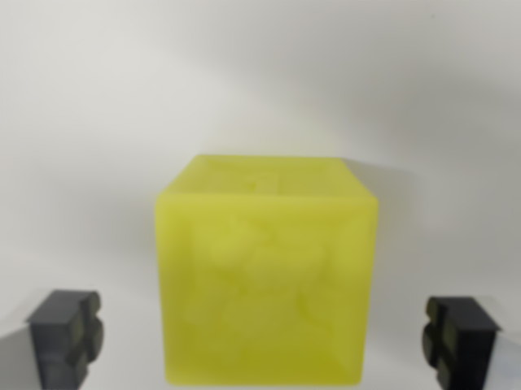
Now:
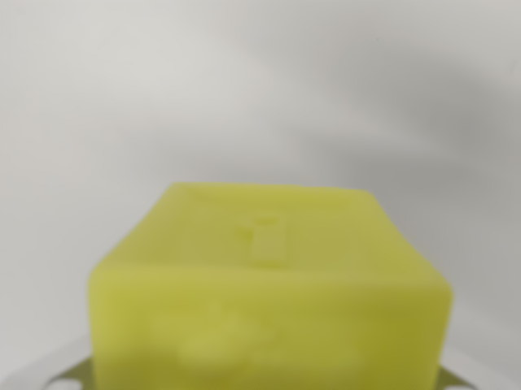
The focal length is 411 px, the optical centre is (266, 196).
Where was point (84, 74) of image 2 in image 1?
out of view
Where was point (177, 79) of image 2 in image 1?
[121, 84]
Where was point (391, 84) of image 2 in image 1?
[455, 87]
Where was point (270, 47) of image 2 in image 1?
[266, 32]
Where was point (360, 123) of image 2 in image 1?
[405, 149]
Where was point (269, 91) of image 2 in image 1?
[265, 101]
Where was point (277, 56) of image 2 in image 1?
[276, 46]
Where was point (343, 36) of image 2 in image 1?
[382, 14]
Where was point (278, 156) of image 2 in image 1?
hidden
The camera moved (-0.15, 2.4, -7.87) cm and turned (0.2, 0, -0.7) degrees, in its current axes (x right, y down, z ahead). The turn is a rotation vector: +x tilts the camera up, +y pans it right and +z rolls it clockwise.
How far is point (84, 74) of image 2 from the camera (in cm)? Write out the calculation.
Match in image 1: out of view, so can't triangulate
Estimated depth ≈ 22.2 cm
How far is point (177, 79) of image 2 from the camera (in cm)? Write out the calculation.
Match in image 1: (121, 84)
Lens distortion: small
Corrected for the turn = (121, 84) rotated by (-0.2, 0, 0.7) degrees = (123, 84)
Disparity in x = 123 − 177 = -54 px
Pixels from centre = 123 − 266 = -143 px
Depth = (focal length × move right − pixels from centre × move ahead) ÷ disparity = (411 × (-0.15) − (-143) × (-7.87)) ÷ (-54) = (-61.65 − 1125.41) ÷ (-54) = -1187.06 ÷ (-54) = 22.0 cm
